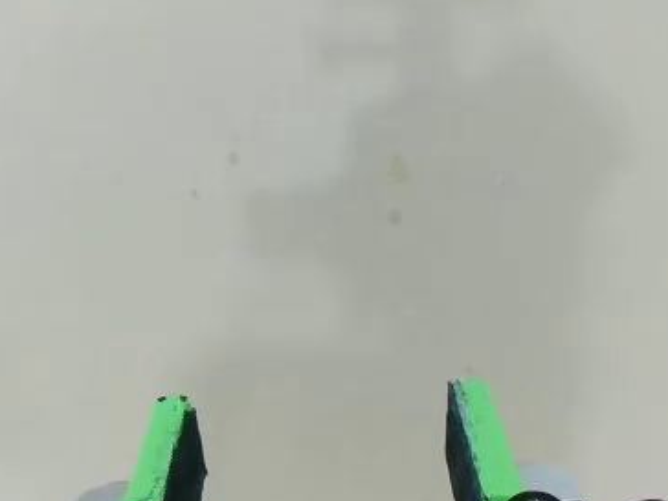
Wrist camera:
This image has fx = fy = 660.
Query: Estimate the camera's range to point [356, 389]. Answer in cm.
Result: 34.0 cm
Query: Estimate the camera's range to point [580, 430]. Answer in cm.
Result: 34.4 cm
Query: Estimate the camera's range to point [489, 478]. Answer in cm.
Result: 10.6 cm
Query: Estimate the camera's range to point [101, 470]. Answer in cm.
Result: 36.2 cm
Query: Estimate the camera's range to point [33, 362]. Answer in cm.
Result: 34.3 cm
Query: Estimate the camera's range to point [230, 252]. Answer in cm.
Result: 32.0 cm
